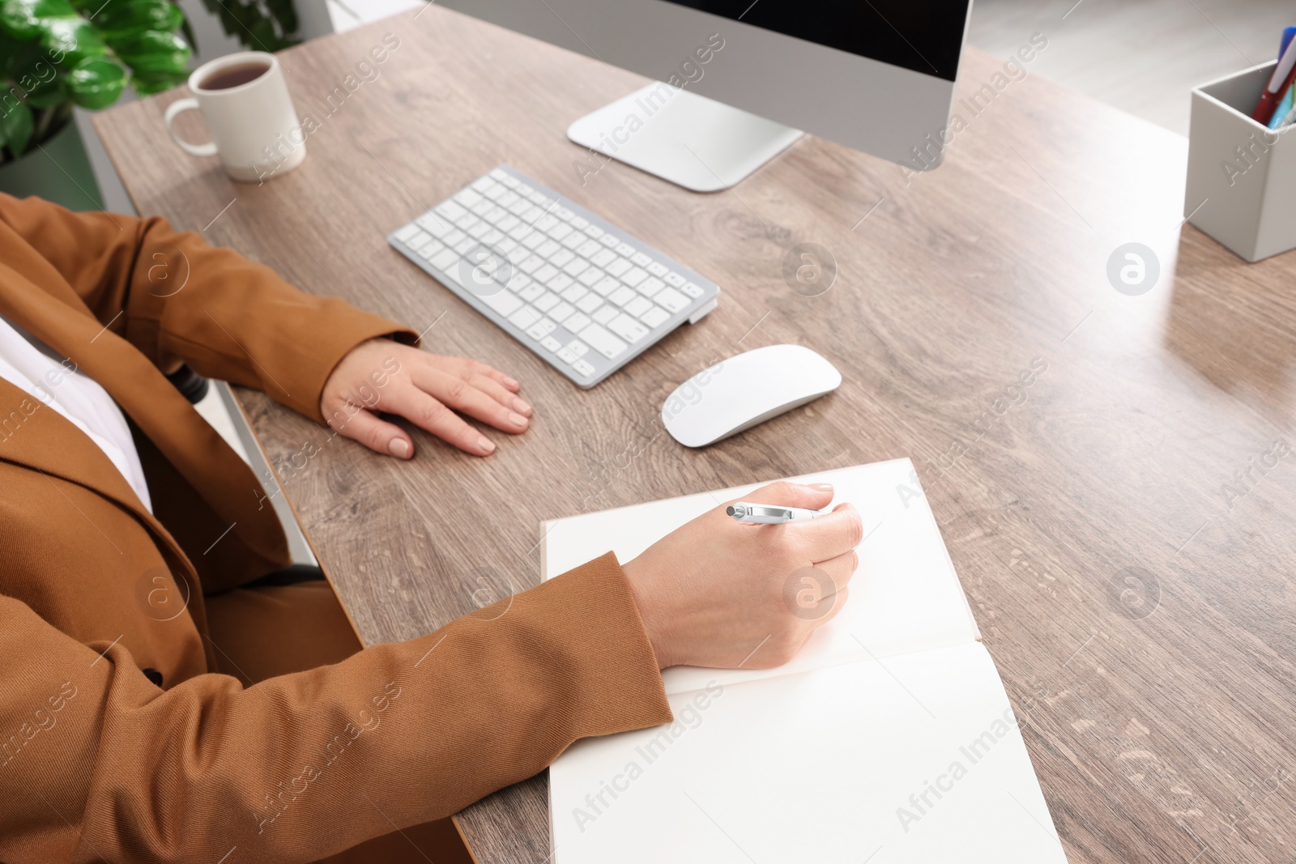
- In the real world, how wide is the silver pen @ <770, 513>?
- 0.4 inches
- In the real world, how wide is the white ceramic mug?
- 4.3 inches
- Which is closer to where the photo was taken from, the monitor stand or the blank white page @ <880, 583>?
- the blank white page
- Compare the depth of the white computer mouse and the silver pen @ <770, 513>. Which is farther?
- the white computer mouse
